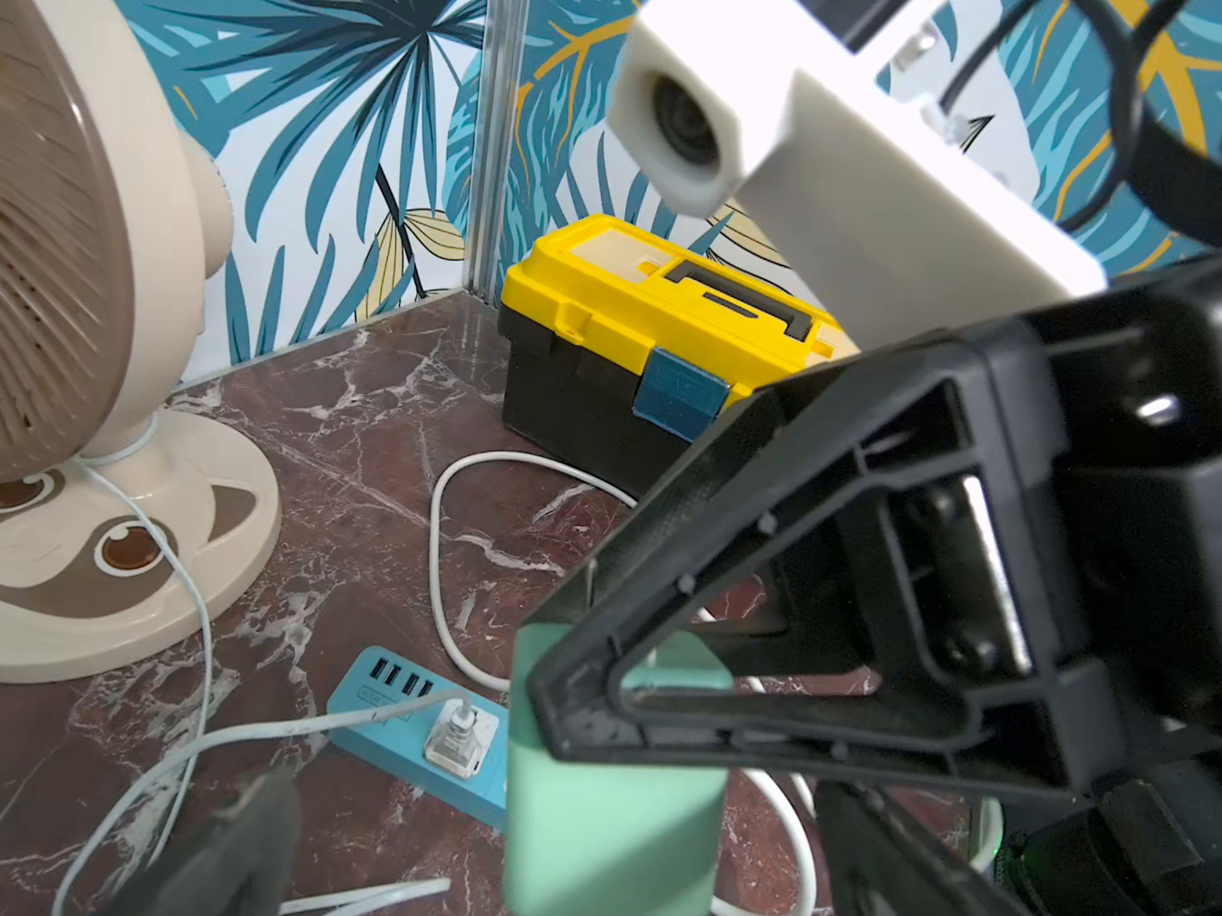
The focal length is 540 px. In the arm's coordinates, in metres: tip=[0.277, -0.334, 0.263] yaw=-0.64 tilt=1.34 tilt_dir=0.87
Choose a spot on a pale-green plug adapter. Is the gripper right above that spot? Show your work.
Pale-green plug adapter: at (605, 824)
Where the gripper would land: (555, 786)
Error right in the image ≈ 0.009 m
Error up in the image ≈ -0.004 m
Image right, in the arm's axes = (cos(yaw), sin(yaw)) = (cos(-0.64), sin(-0.64)) = (0.802, -0.597)
Image up, in the arm's axes = (-sin(yaw), cos(yaw)) = (0.597, 0.802)
Move = error right * image right + error up * image up = 0.009 * (0.802, -0.597) + (-0.004) * (0.597, 0.802) = (0.005, -0.009) m
Goal = tip + move = (0.277, -0.334) + (0.005, -0.009) = (0.282, -0.343) m
Length of the move = sqrt(0.005^2 + (-0.009)^2) = 0.010 m
Lined up (within 0.02 m)? 0.010 < 0.02, so yes
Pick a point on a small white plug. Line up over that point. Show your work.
Small white plug: at (454, 738)
Where the gripper would land: (555, 786)
Error right in the image ≈ -0.009 m
Error up in the image ≈ 0.107 m
Image right, in the arm's axes = (cos(yaw), sin(yaw)) = (cos(-0.64), sin(-0.64)) = (0.802, -0.597)
Image up, in the arm's axes = (-sin(yaw), cos(yaw)) = (0.597, 0.802)
Move = error right * image right + error up * image up = -0.009 * (0.802, -0.597) + 0.107 * (0.597, 0.802) = (0.057, 0.091) m
Goal = tip + move = (0.277, -0.334) + (0.057, 0.091) = (0.334, -0.243) m
Length of the move = sqrt(0.057^2 + 0.091^2) = 0.107 m
Lined up to begin with (within 0.02 m)? 0.107 >= 0.02, so no
